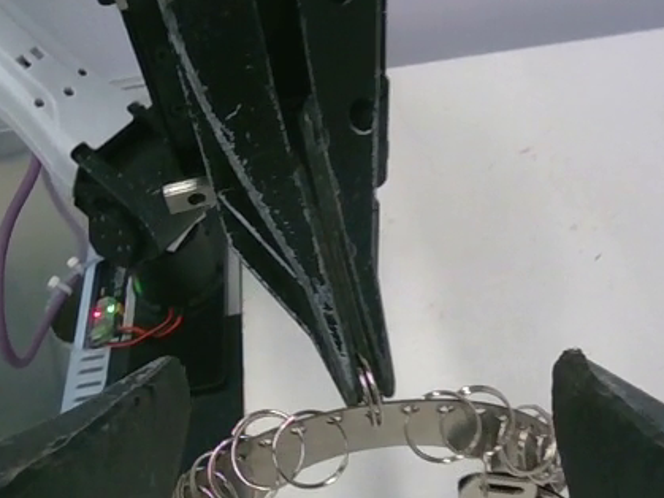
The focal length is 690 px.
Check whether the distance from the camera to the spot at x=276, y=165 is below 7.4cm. No
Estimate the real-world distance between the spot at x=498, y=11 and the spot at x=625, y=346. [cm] 43cm or so.
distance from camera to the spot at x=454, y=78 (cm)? 68cm from the camera.
